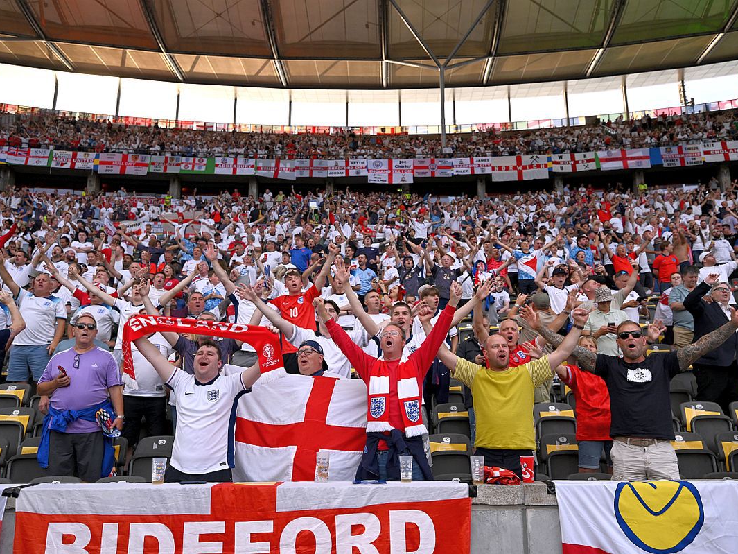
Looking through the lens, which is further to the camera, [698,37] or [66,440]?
[698,37]

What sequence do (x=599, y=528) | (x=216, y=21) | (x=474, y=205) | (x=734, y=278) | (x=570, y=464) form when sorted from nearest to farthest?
(x=599, y=528) → (x=570, y=464) → (x=734, y=278) → (x=474, y=205) → (x=216, y=21)

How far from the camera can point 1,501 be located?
350 centimetres

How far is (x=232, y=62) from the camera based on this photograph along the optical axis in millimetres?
30600

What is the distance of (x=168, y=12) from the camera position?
26293 mm

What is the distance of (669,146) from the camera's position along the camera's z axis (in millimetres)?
27118

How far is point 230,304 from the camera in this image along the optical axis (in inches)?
316

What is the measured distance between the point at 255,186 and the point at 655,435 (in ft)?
91.8

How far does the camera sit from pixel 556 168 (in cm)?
2785

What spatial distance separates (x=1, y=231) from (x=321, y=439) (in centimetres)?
1134

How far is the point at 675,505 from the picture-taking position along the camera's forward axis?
332 centimetres

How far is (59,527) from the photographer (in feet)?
11.4

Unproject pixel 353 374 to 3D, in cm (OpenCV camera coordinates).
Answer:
(-18, 115, 656)

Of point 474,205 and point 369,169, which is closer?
point 474,205

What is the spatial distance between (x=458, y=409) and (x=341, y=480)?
2035 millimetres

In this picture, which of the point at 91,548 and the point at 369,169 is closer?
the point at 91,548

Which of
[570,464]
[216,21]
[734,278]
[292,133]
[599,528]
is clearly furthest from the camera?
[292,133]

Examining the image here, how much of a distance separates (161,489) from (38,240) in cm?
1061

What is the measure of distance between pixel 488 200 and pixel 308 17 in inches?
496

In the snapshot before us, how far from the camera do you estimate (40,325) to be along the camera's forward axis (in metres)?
7.02

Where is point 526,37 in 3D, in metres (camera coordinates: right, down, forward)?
(7.93, -12.03, 27.61)

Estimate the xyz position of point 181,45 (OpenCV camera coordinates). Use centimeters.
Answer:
(-959, -1187, 2874)

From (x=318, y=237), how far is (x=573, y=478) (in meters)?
11.1
